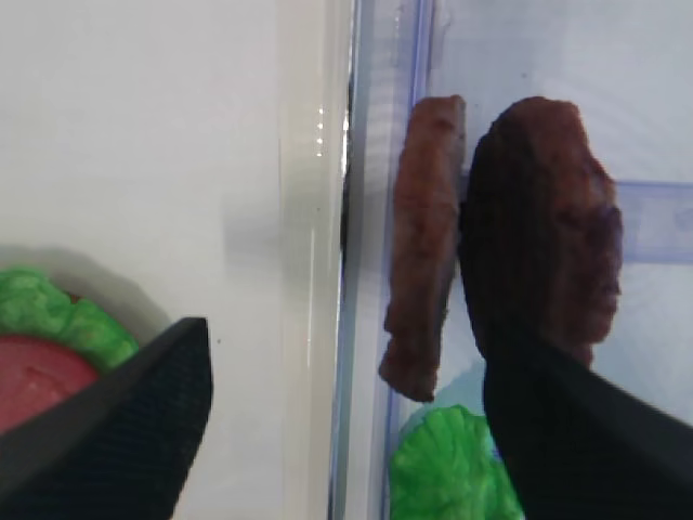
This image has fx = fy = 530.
> Up or down from the gripper's aim in the wrist cam: how far to the thinner patty at x=429, y=249? Spell it out.
Two centimetres up.
> What's the left-right separation from the fingertips to the thinner patty at x=429, y=249? Spell it out.
Two centimetres to the right.
> How deep is the thinner patty at x=429, y=249 relative to the fingertips, in the gripper's pointing direction? Spell it out.
One centimetre.
